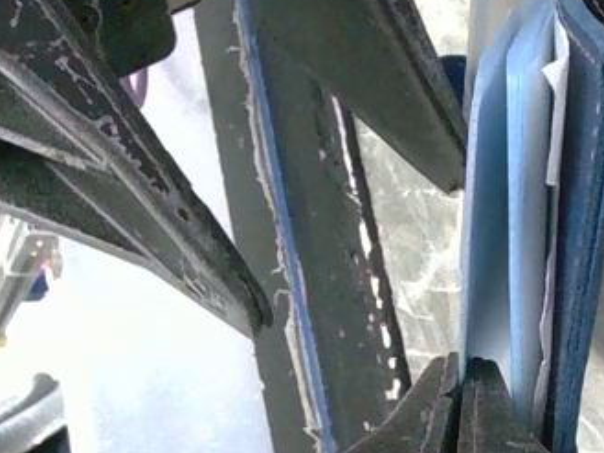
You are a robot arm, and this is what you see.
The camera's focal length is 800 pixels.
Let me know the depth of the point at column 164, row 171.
14.2 cm
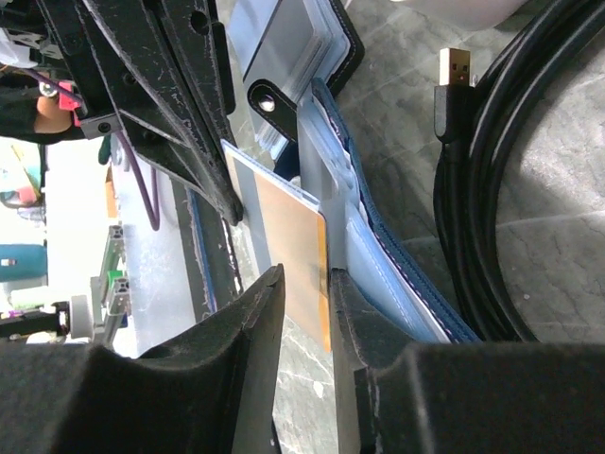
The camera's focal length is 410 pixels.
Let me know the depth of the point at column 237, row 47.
31.7 cm
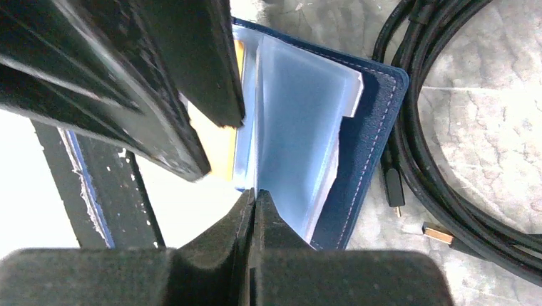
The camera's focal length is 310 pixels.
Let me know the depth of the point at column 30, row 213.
34.8 cm
